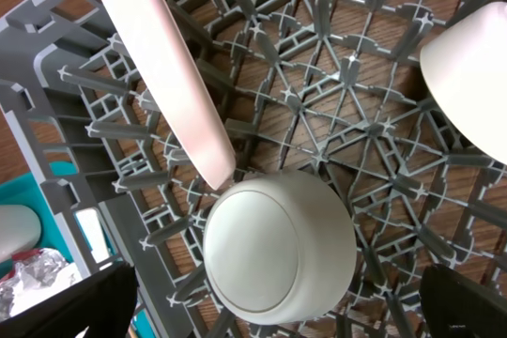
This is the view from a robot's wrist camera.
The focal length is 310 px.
How far ahead of your fingertips is the rack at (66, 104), counting only the way the gripper faces, in centimetres?
Answer:
23.5cm
What's the sideways correction so the jaws line up with the rack, in centimetres?
Answer:
21.8cm to the left
From fingertips to the bowl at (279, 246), what's the distance, in centimetres?
Answer:
9.8cm
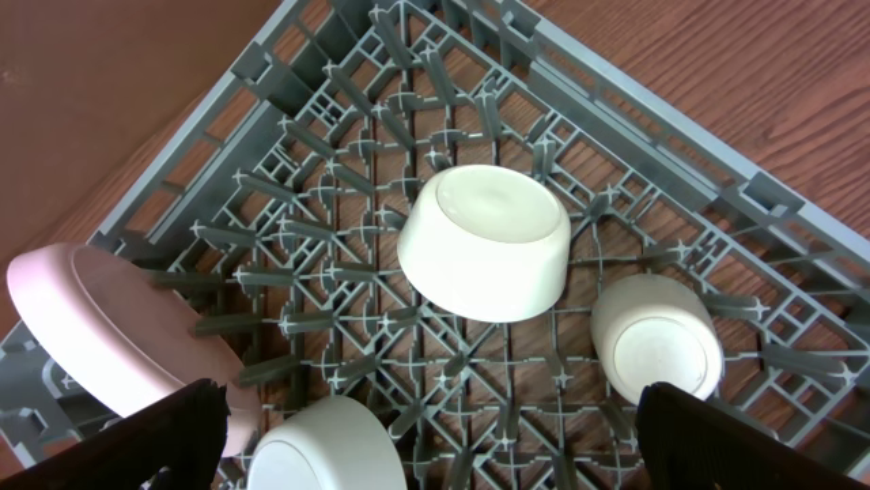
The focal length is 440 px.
How far ahead of your fingertips is the dishwasher rack at (340, 136), counting only the way the gripper faces, in centimetres?
Answer:
34.6cm
What's the sideways correction so the jaws line up with the dishwasher rack at (340, 136), in centimetres?
Answer:
8.8cm to the left
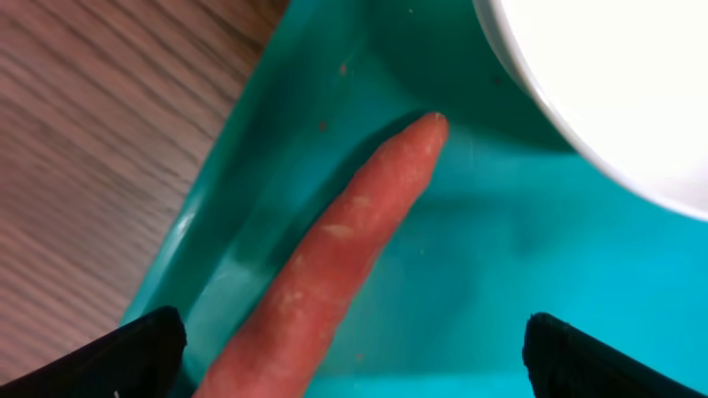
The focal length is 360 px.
How far ahead of your fingertips is the carrot at (343, 232), counting only the way the gripper faces, in centimetres?
Answer:
0.9cm
What's the sideways correction so the jaws line up with the carrot at (343, 232), in centimetres?
Answer:
0.2cm to the left
